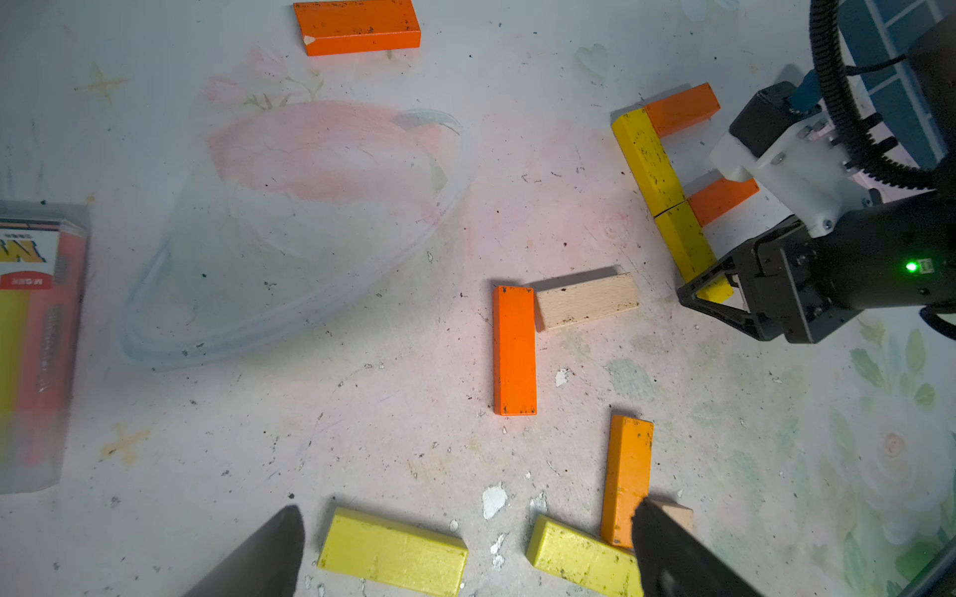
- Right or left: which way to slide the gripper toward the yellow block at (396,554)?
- Left
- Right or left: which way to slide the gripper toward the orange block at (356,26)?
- Left
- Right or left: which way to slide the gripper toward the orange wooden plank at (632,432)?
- Right
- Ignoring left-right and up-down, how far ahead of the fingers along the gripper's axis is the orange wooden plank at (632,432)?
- Around 12.8 cm
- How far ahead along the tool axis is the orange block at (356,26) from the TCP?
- Around 25.4 cm
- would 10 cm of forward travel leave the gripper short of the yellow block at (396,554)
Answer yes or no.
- No
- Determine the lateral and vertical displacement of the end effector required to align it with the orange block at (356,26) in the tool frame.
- Left by 8.4 cm and up by 15.6 cm
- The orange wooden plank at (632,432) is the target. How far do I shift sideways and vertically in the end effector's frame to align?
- Right by 12.5 cm and down by 10.2 cm
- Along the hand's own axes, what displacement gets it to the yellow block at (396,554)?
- Left by 4.5 cm, down by 13.0 cm and forward by 6.1 cm
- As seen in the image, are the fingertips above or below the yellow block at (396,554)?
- Above
